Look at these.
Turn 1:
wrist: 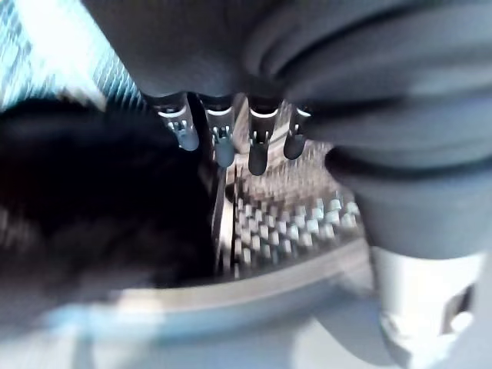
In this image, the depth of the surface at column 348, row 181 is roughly 76 mm.
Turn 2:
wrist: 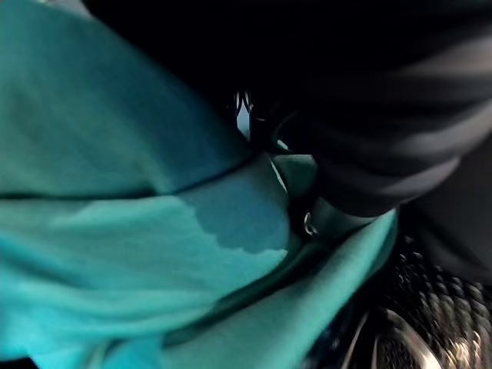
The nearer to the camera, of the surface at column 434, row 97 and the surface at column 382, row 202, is the surface at column 434, row 97.
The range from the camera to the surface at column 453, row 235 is 105 mm.
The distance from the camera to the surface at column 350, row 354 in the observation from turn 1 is 105 mm.
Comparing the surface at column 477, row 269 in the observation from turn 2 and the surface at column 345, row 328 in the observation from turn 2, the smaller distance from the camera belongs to the surface at column 345, row 328 in the observation from turn 2.
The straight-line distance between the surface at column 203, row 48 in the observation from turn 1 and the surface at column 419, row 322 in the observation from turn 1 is 114 mm.
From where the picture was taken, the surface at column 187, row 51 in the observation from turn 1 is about 68 mm away.
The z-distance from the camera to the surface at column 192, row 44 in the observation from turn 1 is 66 mm.
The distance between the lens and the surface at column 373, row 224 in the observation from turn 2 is 88 mm.
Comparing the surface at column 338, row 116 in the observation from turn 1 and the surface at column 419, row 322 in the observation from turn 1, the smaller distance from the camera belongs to the surface at column 338, row 116 in the observation from turn 1.
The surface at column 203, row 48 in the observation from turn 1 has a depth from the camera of 67 mm.
